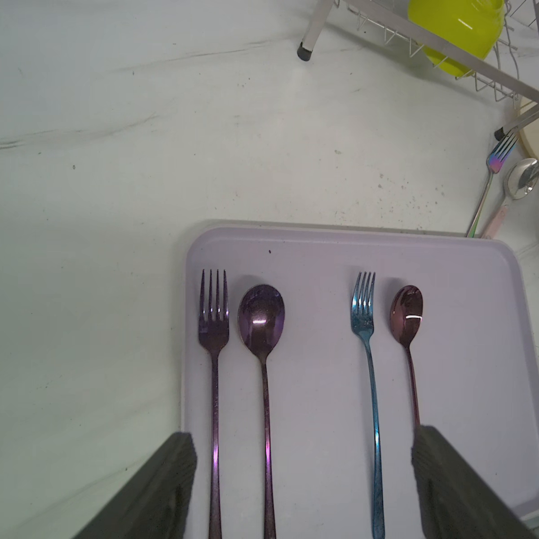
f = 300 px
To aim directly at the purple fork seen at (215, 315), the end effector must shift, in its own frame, down.
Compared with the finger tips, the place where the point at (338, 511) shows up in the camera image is lower.
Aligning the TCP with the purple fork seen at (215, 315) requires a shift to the left.
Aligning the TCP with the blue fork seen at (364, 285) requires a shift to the right.
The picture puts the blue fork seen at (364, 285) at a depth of 30.0 cm.
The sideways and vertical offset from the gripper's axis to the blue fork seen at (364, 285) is 8.2 cm right and 6.2 cm down.
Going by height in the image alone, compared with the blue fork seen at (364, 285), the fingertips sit lower.
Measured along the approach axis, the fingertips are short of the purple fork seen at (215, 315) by 13.7 cm.
